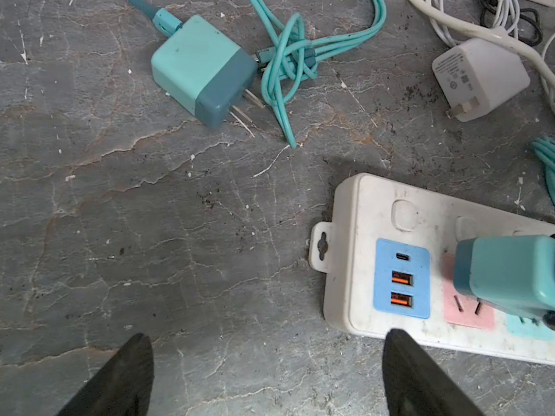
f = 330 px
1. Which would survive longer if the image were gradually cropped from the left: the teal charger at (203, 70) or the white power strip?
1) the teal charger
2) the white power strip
2
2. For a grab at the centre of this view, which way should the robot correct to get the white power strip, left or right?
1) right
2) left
1
